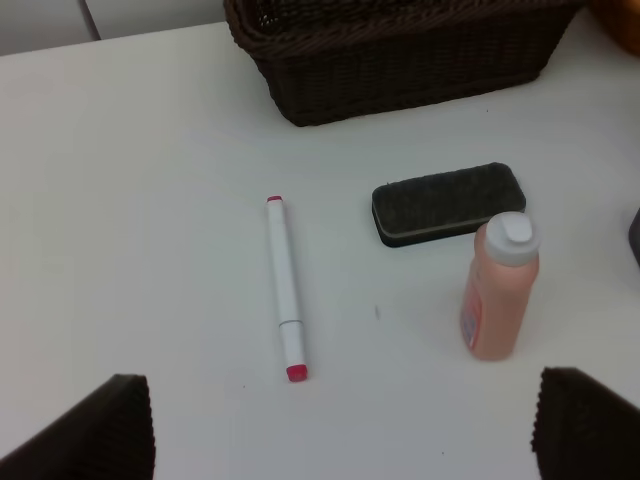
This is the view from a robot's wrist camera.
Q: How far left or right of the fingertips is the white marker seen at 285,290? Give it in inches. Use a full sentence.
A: The off-center distance of the white marker seen at 285,290 from the gripper centerline is 1.1 in left.
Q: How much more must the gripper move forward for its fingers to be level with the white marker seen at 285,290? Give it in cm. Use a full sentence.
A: For the fingertips to be even with the white marker seen at 285,290, the arm must advance 26.8 cm.
